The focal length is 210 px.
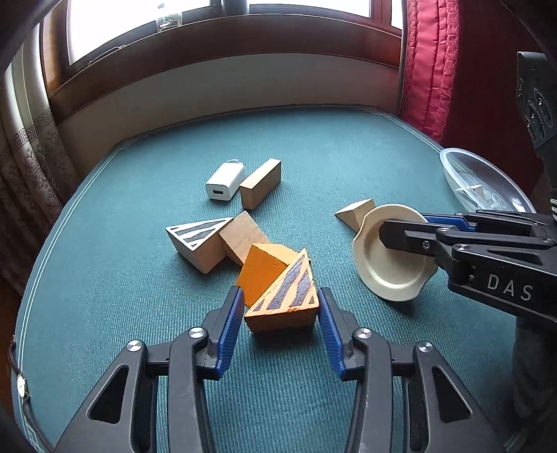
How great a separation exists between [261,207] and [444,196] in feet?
0.794

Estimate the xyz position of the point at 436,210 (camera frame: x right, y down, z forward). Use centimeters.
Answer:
(18.6, -3.0, 20.2)

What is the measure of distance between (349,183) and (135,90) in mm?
554

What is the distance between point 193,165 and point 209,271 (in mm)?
190

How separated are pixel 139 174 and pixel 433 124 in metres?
0.603

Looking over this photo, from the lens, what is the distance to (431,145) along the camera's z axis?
13.30 inches

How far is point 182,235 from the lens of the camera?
14.7 cm

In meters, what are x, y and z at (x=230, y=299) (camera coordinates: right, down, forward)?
(-0.025, 0.032, 0.104)

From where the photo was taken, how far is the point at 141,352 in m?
0.060

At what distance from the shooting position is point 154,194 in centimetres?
23.7

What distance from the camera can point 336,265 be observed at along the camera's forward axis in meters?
0.161

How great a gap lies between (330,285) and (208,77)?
52.9 cm

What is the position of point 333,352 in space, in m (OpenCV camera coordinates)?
(0.022, 0.048, 0.077)

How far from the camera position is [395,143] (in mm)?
328

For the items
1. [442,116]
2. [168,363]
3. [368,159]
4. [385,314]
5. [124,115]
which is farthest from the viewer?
[124,115]

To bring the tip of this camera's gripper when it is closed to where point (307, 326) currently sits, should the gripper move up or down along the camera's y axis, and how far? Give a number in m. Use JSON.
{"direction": "down", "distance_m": 0.024}

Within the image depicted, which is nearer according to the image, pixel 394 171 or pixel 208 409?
pixel 208 409

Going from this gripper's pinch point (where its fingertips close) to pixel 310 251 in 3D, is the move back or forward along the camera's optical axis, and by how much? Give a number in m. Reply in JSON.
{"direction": "forward", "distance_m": 0.041}

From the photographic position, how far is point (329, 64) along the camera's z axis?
41.4 centimetres

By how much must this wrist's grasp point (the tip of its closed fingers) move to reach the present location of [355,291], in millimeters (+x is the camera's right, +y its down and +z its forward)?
(56, 6, 14)

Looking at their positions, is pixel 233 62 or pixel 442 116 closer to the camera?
pixel 442 116

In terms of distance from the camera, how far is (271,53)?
378mm

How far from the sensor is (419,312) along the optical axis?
128mm

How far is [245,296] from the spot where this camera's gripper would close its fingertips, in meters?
0.025

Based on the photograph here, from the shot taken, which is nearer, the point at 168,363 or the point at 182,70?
the point at 168,363

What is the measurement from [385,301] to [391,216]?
62 mm

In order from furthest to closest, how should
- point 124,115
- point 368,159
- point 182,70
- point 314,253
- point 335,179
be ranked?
point 124,115 > point 182,70 > point 368,159 > point 335,179 > point 314,253
